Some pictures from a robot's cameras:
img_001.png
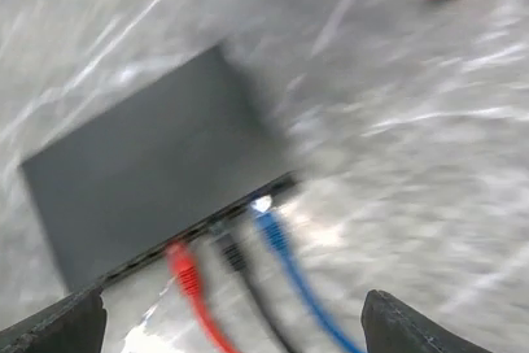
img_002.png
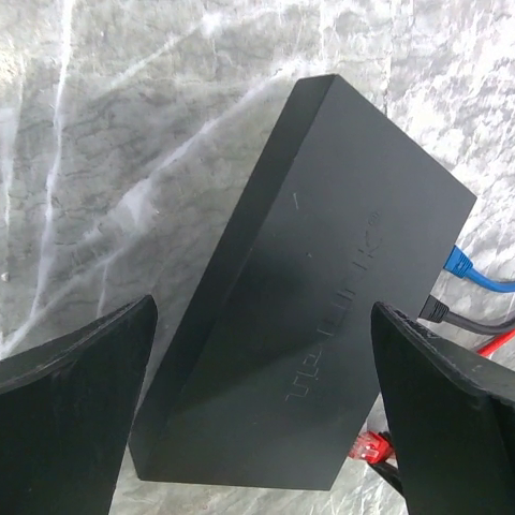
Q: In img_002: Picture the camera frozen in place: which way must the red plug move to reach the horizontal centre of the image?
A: left
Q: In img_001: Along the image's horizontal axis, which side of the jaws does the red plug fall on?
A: left
